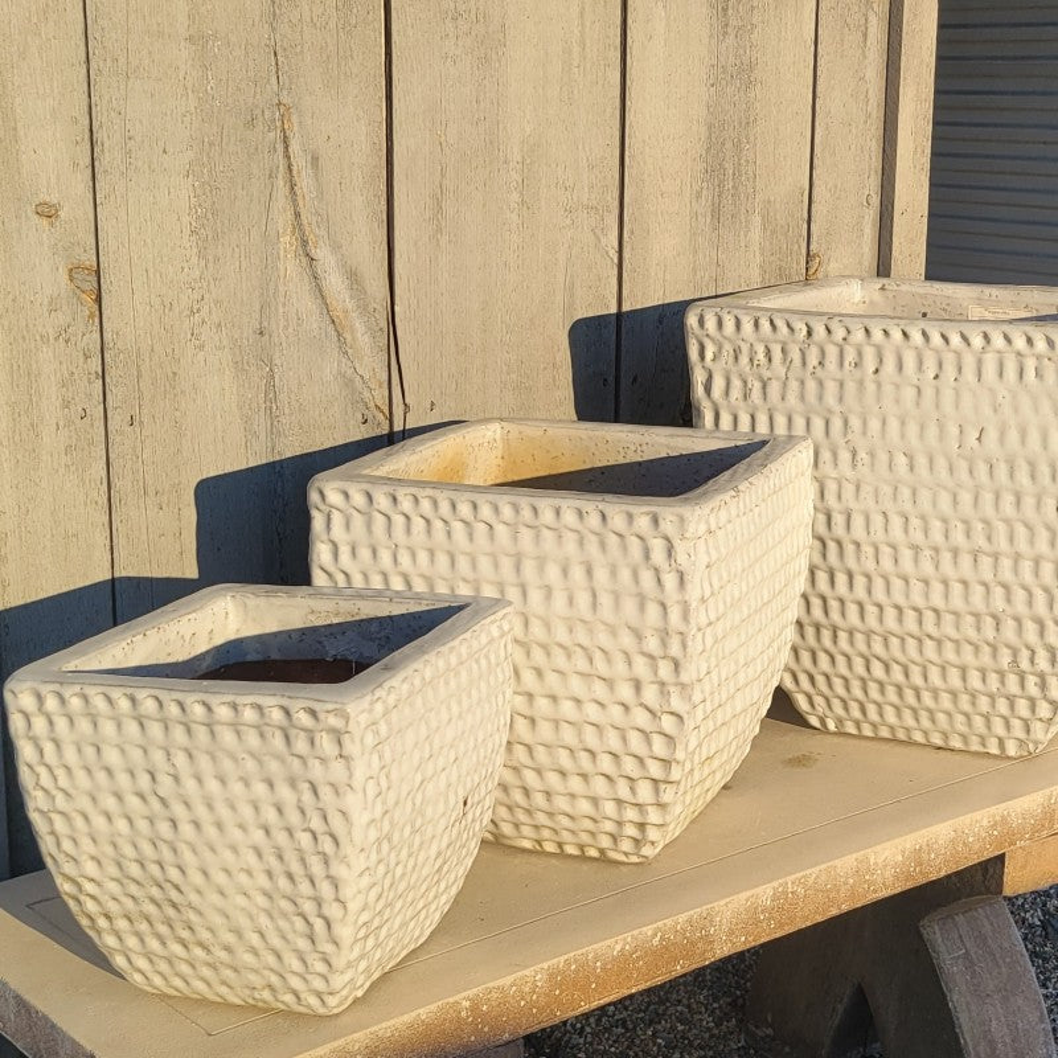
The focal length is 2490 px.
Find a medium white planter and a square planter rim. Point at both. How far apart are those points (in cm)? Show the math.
Medium white planter: at (595, 603), depth ~ 161.9 cm
Square planter rim: at (570, 497), depth ~ 161.5 cm
Offset across the image ~ 7.1 cm
Depth offset = 161.9 - 161.5 = 0.4 cm
Distance = sqrt(offset across the image**2 + depth offset**2) = sqrt(7.1**2 + 0.4**2) = 7.1 cm
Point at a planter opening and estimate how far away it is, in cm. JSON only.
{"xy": [267, 643], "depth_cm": 158.0}
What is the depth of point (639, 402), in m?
2.082
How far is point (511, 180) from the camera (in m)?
1.919
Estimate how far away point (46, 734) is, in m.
1.446
